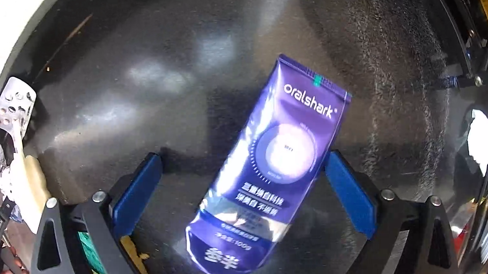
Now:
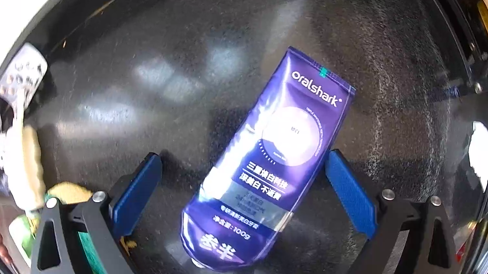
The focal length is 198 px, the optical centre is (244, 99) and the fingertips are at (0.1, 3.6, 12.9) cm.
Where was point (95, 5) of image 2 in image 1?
[71, 27]
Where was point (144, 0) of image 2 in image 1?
[117, 15]
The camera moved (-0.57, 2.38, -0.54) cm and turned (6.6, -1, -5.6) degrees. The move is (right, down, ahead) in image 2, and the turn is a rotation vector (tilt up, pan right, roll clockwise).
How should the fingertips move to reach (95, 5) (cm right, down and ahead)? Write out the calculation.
In image 1: (71, 27)
Lens distortion: significant, but it mostly cancels in the depth
Without the rotation = (71, 27) rotated by (-6.6, 1, 5.6) degrees = (90, 37)
Disparity in y = 37 − 5 = 32 px
Pixels from centre = 37 − 99 = -62 px
Depth = (focal length × move down − pixels from centre × move ahead) / disparity = (198 × 2.38 − (-62) × (-0.54)) / 32 = (471.24 − 33.48) / 32 = 437.76 / 32 = 13.7 cm
Right of the camera ≈ -14.7 cm
Down from the camera ≈ -9.3 cm
Offset = (right, down, depth) − fingertips = (-14.7, -9.3, 13.7) − (0.1, 3.6, 12.9) = (-14.8, -12.9, 0.8) cm
Between the fingers? no
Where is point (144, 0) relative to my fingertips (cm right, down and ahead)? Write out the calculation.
In image 1: (117, 15)
Lens distortion: significant, but it mostly cancels in the depth
Without the rotation = (117, 15) rotated by (-6.6, 1, 5.6) degrees = (134, 30)
Disparity in y = 30 − 0 = 30 px
Pixels from centre = 30 − 99 = -69 px
Depth = (focal length × move down − pixels from centre × move ahead) / disparity = (198 × 2.38 − (-69) × (-0.54)) / 30 = (471.24 − 37.26) / 30 = 433.98 / 30 = 14.5 cm
Right of the camera ≈ -9.0 cm
Down from the camera ≈ -9.0 cm
Offset = (right, down, depth) − fingertips = (-9.0, -9.0, 14.5) − (0.1, 3.6, 12.9) = (-9.1, -12.6, 1.6) cm
Between the fingers? no
